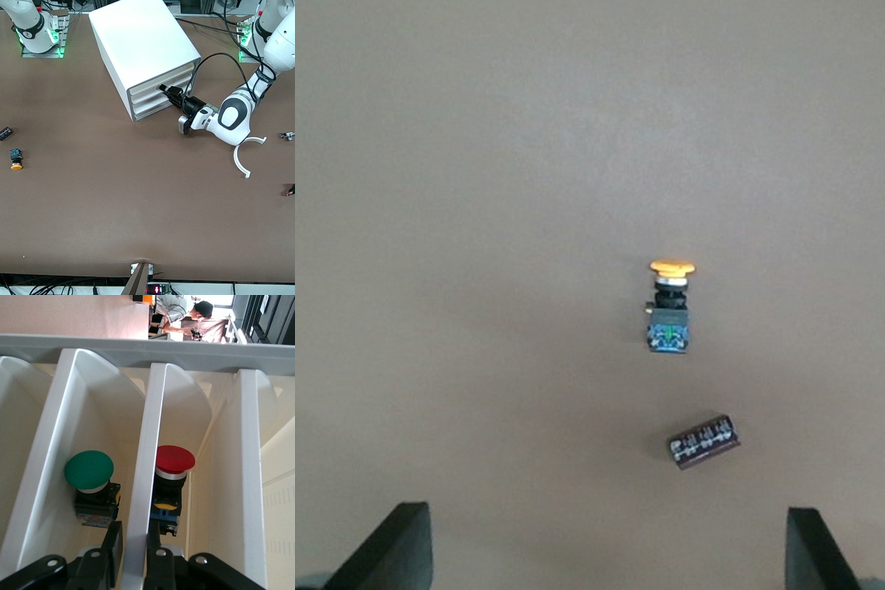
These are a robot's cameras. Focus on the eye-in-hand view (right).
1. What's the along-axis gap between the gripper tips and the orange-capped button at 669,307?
roughly 37.5 centimeters
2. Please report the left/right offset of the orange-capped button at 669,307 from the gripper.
2.7 centimeters to the right
